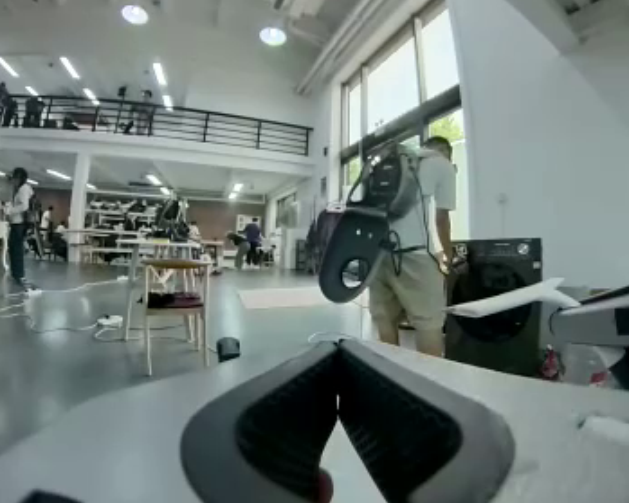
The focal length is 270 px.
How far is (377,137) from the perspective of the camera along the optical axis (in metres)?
4.22

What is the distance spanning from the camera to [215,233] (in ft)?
21.56

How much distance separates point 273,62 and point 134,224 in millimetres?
5130

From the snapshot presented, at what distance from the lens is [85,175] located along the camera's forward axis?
480.4 cm

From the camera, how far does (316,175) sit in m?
6.14

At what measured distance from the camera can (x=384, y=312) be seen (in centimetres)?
147.6

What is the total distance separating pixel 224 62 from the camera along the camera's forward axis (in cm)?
561.6

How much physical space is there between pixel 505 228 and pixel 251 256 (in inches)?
205.74

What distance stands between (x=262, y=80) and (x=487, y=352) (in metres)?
7.04

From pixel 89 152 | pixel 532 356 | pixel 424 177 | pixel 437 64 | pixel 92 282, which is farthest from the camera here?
pixel 89 152

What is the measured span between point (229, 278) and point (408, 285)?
4350 mm

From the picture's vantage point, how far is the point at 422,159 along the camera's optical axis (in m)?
1.22

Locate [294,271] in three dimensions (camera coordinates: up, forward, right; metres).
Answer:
(-0.446, 6.127, -0.441)

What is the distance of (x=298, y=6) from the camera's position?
3.85 m

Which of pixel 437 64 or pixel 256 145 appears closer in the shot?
pixel 437 64

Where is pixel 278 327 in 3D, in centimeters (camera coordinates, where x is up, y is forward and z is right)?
(-71.5, 258.7, -34.0)

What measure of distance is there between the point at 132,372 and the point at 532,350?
2.45m

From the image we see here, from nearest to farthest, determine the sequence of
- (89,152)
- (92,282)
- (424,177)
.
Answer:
(424,177), (92,282), (89,152)

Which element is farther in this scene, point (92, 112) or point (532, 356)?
point (92, 112)

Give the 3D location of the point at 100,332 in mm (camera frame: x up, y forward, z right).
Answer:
(-704, 1927, -1712)

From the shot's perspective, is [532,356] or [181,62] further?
[181,62]

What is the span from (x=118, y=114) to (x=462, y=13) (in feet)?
22.89

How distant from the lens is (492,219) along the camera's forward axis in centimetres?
224.1
